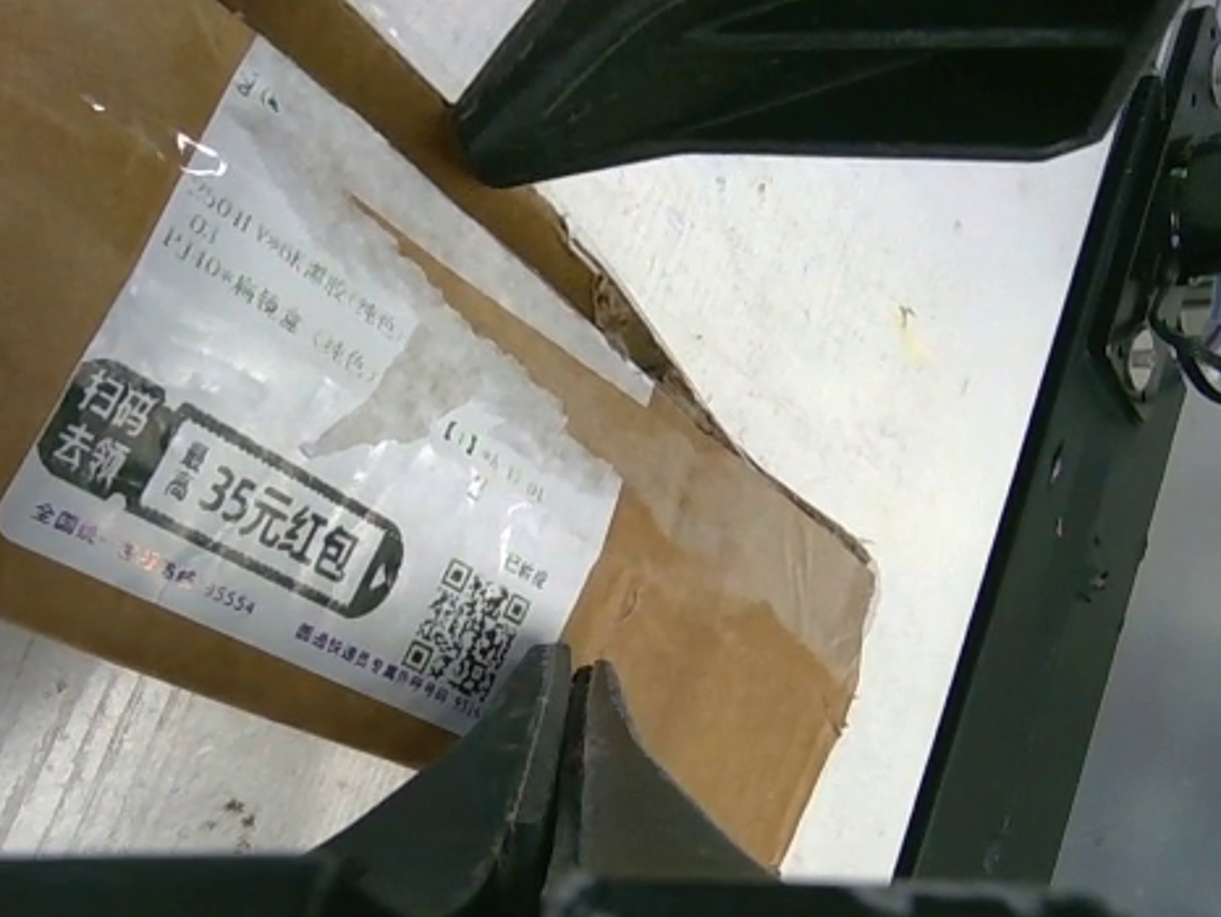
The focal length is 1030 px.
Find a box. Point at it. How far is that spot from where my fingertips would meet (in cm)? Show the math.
Where the fingertips would meet: pixel (570, 680), depth ≈ 14.9 cm
Box: pixel (148, 368), depth ≈ 11.3 cm
Forward = object depth - fingertip depth = 11.3 - 14.9 = -3.6 cm
Right of the fingertips ≈ -4.5 cm
Down from the fingertips ≈ -3.9 cm
Straight-line distance = √(forward² + right² + down²) = √((-3.6)² + (-4.5)² + (-3.9)²) = 7.0 cm
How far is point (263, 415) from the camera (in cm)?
12.2
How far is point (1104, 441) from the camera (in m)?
0.478
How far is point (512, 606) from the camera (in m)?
0.151
